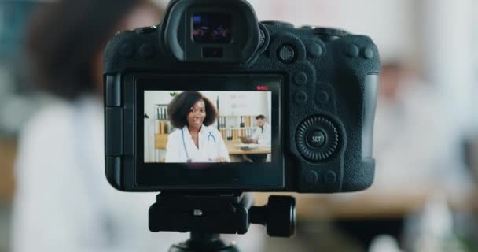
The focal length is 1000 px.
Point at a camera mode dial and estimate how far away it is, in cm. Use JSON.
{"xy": [317, 138], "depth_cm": 51.3}
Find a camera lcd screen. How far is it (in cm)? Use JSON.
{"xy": [209, 131], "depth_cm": 50.1}
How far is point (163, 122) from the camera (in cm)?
49.9
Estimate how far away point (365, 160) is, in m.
0.52
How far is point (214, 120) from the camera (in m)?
0.50
